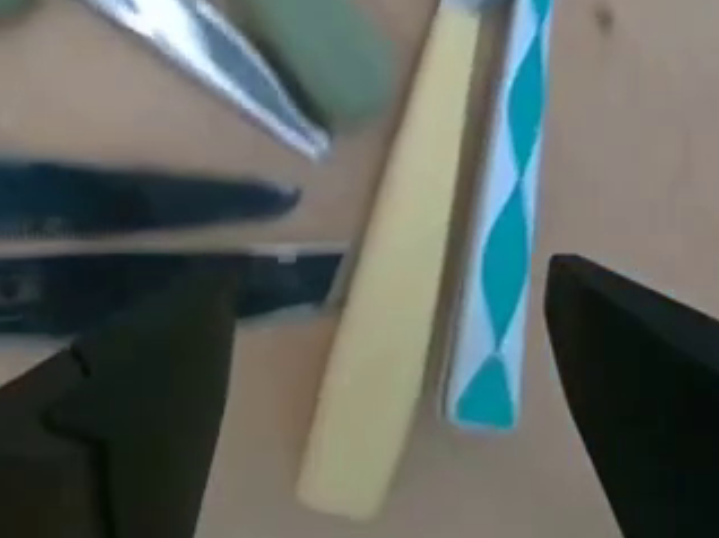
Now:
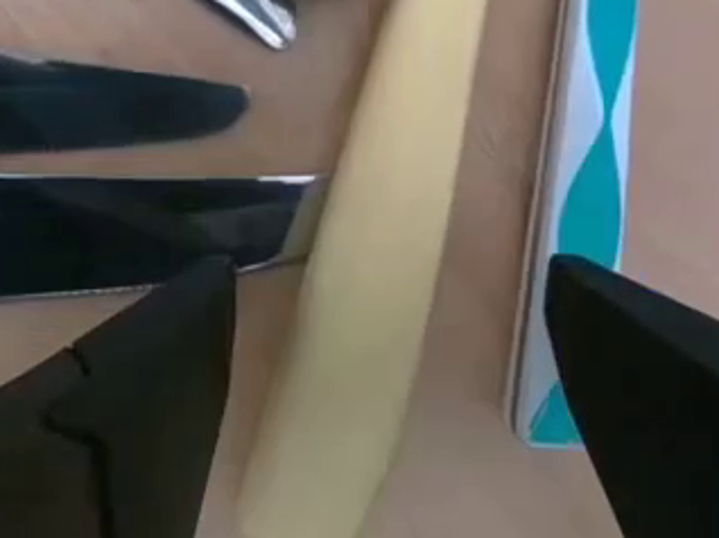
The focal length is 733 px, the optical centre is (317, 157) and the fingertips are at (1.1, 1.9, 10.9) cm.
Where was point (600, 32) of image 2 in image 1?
[516, 129]
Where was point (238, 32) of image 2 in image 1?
[291, 150]
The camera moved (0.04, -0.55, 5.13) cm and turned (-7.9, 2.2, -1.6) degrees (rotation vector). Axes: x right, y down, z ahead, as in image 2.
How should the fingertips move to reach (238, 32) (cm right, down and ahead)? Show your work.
Same point in image 1: (291, 150)
Lens distortion: small
Without the rotation = (291, 150) rotated by (7.9, -2.2, 1.6) degrees = (264, 47)
Disparity in x = 264 - 238 = 26 px
Pixels from centre = 264 - 317 = -53 px
Depth = (focal length * move right - pixels from centre * move ahead) / disparity = (733 * 0.04 - (-53) * 5.13) / 26 = (29.32 - (-271.89)) / 26 = 301.21 / 26 = 11.6 cm
Right of the camera = (x - centre x) * depth / focal length = (238 - 317) * 11.6 / 733 = -1.3 cm
Down from the camera = (y - centre y) * depth / focal length = (32 - 157) * 11.6 / 733 = -2.0 cm
Offset = (right, down, depth) - fingertips = (-1.3, -2.0, 11.6) - (1.1, 1.9, 10.9) = (-2.4, -3.9, 0.7) cm
Between the fingers? no
